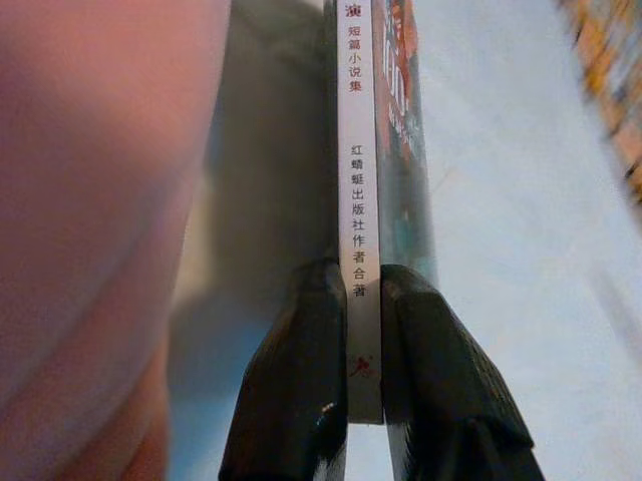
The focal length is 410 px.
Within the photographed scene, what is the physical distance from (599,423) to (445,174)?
21.0 cm

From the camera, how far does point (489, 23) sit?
1.245 ft

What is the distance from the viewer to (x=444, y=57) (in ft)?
0.971

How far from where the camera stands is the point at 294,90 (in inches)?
7.16

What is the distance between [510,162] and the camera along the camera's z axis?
1.037 ft

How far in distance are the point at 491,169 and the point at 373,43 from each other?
21.3 centimetres

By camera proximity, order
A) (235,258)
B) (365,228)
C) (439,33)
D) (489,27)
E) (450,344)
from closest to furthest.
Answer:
(450,344) → (365,228) → (235,258) → (439,33) → (489,27)

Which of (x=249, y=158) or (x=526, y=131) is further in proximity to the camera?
(x=526, y=131)

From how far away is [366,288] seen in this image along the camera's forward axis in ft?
0.287

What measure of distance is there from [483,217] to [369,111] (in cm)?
18.9

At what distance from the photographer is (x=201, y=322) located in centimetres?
11.7

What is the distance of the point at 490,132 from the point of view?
309mm

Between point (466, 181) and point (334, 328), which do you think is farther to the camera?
point (466, 181)

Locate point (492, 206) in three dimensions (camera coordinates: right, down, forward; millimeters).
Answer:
(113, -22, 277)

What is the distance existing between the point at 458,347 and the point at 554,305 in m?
0.273

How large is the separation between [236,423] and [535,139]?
38.5 cm

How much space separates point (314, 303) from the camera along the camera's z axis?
7.3 centimetres

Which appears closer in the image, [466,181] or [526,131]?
[466,181]

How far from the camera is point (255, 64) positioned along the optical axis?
0.556 ft

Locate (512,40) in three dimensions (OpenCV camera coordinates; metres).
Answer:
(0.187, -0.199, 0.406)

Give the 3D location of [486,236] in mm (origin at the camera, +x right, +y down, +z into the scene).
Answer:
(102, -2, 258)

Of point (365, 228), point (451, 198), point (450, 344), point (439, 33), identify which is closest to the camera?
point (450, 344)
